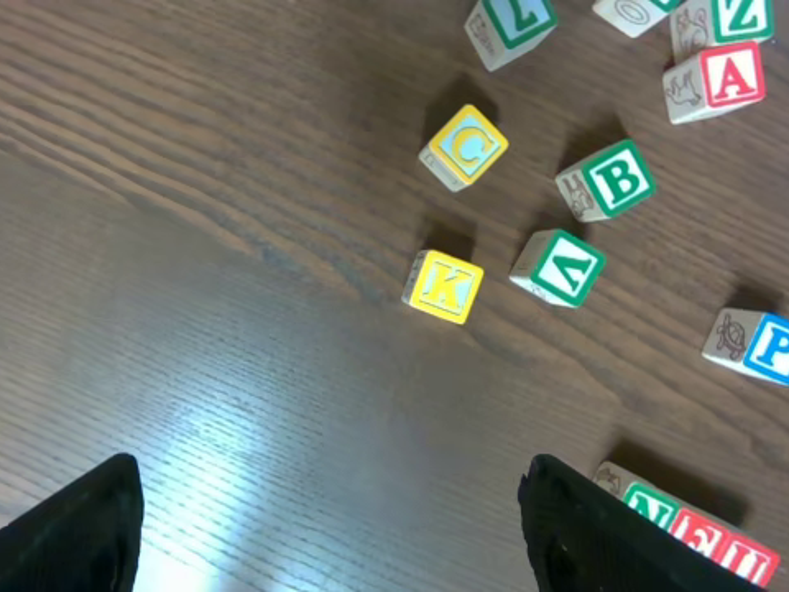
Measuring horizontal pixel position from the image's left edge, is the block near (x=446, y=278) farther from that edge than the wooden cube near (x=715, y=83)?
No
If this shot were displayed unmirrored, unlike a selfie preview, is the wooden cube near (x=715, y=83) on the right or left of the block near (x=446, y=278)?
Right
If a horizontal line sweeps down the photo from its top edge, which would it touch first, the wooden cube near (x=715, y=83) or the block near (x=446, y=278)?
The wooden cube
Reading the picture downward from its upper edge, which comes last, the block near (x=446, y=278) or the wooden cube near (x=715, y=83)?
The block
